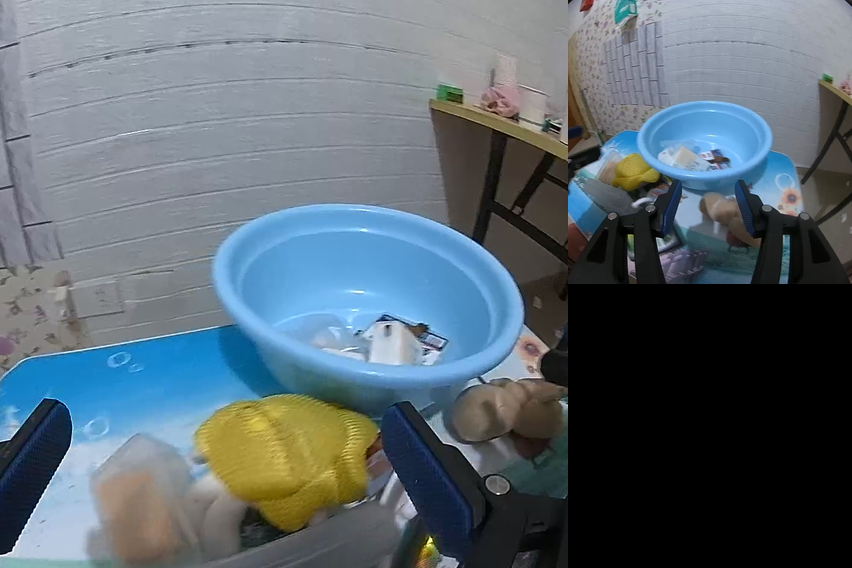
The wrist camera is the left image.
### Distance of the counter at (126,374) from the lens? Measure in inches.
11.9 in.

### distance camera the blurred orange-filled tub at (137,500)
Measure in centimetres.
18.6 cm.

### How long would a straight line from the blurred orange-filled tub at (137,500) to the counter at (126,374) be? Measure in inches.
5.5 in.

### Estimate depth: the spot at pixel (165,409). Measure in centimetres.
27.3 cm.

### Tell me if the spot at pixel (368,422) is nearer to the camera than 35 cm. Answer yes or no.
Yes.

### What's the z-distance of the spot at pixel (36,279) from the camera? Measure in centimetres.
69.0 cm.

